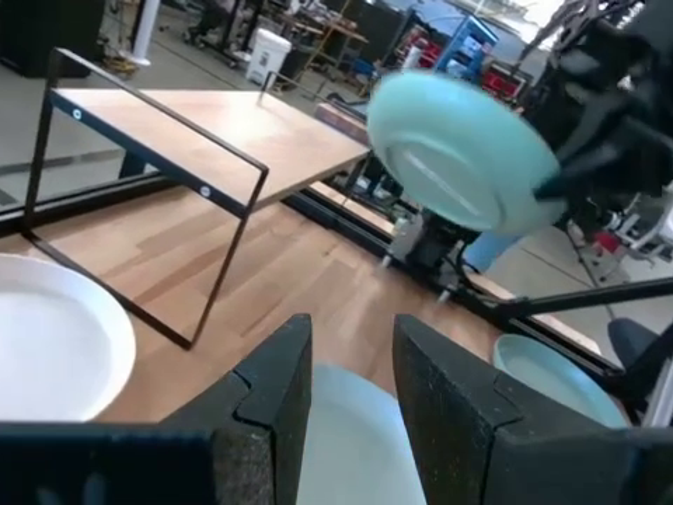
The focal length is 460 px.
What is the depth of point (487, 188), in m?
0.353
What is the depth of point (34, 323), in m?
0.357
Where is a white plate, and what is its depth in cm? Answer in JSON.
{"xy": [0, 344], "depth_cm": 32.9}
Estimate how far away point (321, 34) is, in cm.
426.3
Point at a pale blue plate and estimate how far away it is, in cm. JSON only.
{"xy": [468, 159], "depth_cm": 34.1}
